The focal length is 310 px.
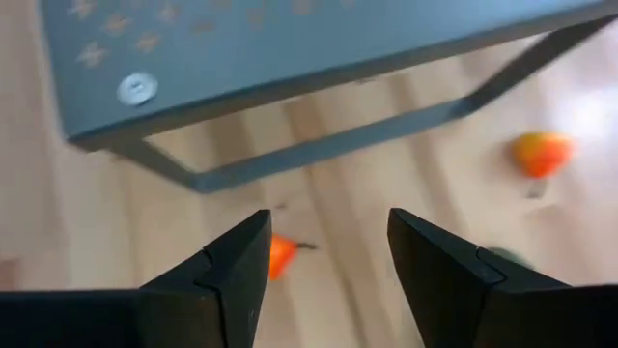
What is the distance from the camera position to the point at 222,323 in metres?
0.061

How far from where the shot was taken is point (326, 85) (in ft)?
0.334

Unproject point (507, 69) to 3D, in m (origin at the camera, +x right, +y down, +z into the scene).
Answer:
(0.123, -0.063, 0.191)

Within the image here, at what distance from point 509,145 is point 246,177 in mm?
199

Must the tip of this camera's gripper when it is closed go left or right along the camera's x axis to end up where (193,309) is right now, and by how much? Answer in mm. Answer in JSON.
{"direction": "left", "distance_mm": 28}

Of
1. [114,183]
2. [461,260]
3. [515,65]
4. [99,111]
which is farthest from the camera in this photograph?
[114,183]

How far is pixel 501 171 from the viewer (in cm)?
23.4

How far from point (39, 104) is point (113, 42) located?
188 mm

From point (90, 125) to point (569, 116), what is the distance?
12.26 inches

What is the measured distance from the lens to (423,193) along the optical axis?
0.228m

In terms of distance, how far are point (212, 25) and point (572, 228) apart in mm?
274

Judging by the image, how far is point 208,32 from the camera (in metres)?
0.096

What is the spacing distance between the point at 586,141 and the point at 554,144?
5.2 cm

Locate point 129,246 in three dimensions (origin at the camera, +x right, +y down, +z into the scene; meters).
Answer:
(-0.119, 0.050, 0.210)

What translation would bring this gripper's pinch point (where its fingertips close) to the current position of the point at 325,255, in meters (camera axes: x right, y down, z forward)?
(0.002, 0.039, 0.107)

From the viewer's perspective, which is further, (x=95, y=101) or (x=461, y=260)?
(x=95, y=101)

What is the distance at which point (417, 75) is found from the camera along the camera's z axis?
246 millimetres

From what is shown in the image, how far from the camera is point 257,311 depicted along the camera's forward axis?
0.089m

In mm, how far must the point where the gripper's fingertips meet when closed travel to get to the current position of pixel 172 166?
100

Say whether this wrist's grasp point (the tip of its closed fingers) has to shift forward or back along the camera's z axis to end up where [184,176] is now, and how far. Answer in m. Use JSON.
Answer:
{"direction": "forward", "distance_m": 0.077}

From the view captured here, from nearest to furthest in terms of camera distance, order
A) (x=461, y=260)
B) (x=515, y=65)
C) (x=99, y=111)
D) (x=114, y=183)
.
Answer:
(x=461, y=260) < (x=99, y=111) < (x=515, y=65) < (x=114, y=183)

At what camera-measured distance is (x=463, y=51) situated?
107 millimetres

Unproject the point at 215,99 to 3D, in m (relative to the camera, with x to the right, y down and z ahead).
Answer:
(-0.027, -0.021, 0.093)

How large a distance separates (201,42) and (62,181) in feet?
0.616

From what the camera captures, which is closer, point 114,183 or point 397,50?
point 397,50

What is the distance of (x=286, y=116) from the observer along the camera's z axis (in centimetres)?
23.4

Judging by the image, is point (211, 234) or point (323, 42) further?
point (211, 234)
